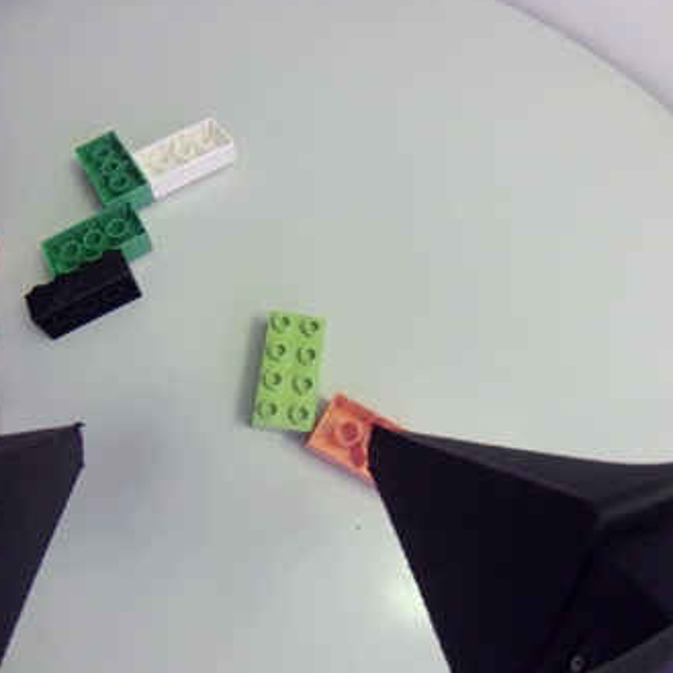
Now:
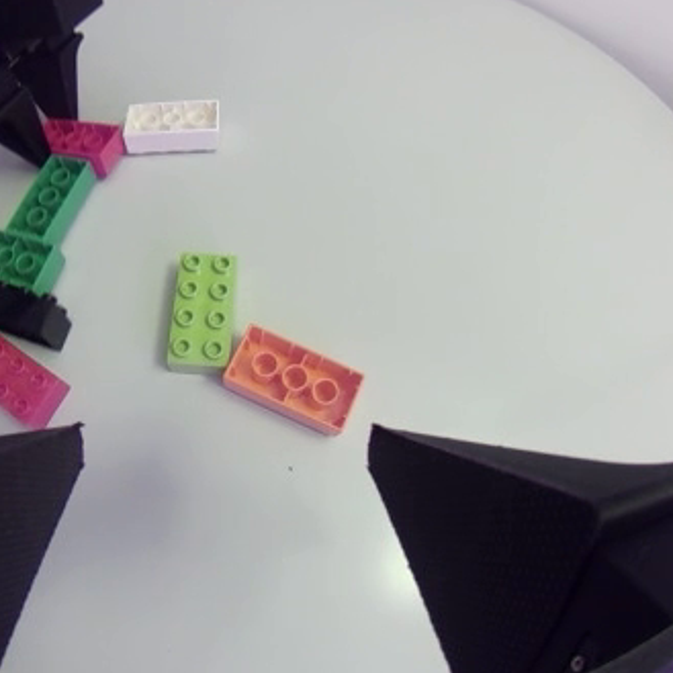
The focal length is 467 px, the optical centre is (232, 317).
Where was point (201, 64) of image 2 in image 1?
[284, 99]
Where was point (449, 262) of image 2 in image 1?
[516, 335]
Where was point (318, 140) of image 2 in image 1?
[401, 196]
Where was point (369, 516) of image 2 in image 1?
hidden
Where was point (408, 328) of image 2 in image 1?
[475, 399]
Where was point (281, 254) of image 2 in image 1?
[363, 317]
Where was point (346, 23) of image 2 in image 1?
[427, 67]
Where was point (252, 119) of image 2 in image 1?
[337, 168]
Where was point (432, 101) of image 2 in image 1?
[509, 161]
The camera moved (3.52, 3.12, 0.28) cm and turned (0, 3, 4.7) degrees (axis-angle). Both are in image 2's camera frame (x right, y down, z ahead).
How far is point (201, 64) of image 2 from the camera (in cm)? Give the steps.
Match in image 1: (284, 99)
Lens distortion: too large to triangulate
Depth by eye ≈ 34.4 cm
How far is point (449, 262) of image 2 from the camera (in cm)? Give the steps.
Match in image 1: (516, 335)
Lens distortion: too large to triangulate
Depth by eye ≈ 26.8 cm
